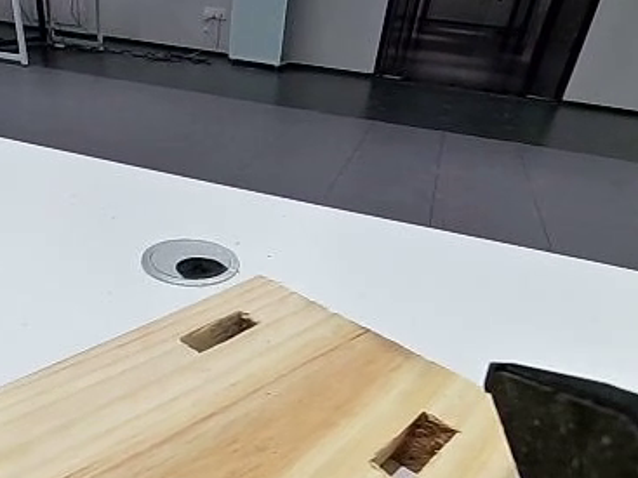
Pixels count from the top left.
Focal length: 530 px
| the spot at <239, 463> camera range | 6.6 inches. |
| farthest of the spot at <524, 378> and the spot at <219, 418> | The spot at <219, 418>. |
| distance between the spot at <258, 296> and the spot at <21, 378> | 5.0 inches. |
| distance between the spot at <219, 418> and the spot at <524, 378> | 5.0 inches. |
| the spot at <21, 378> distance to camera | 7.3 inches. |
